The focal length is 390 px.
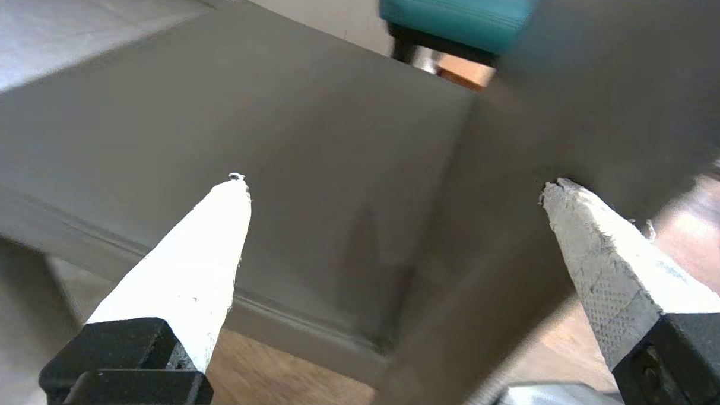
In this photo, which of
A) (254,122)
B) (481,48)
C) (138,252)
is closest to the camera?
(138,252)

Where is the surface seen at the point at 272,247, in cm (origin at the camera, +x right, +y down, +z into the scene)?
(-6.2, 3.2, 27.1)

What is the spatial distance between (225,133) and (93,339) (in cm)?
28.8

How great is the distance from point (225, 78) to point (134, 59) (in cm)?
8.9

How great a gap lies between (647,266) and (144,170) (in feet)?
1.012

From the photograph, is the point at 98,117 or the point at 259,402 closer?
the point at 98,117

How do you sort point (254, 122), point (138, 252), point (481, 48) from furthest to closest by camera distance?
point (481, 48), point (254, 122), point (138, 252)

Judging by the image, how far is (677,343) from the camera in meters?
0.076

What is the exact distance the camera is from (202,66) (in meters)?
0.408

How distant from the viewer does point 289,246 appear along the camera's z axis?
27.5cm

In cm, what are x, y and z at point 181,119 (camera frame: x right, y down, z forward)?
(-15.7, -7.3, 34.1)

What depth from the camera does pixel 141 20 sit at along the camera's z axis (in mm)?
1671

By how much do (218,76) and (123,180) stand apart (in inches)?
6.72

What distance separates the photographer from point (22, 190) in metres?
0.257

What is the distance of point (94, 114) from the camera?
321 millimetres

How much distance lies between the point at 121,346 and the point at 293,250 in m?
0.199

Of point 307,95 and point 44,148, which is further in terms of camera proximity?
point 307,95

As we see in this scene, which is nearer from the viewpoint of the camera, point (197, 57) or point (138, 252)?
point (138, 252)

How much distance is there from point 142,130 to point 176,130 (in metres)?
0.026

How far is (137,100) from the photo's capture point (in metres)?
0.347

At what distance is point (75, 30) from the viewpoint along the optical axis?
1.510 metres

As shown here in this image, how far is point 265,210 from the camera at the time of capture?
0.292 m

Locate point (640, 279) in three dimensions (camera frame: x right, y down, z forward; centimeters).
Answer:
(6.6, 1.8, 8.8)
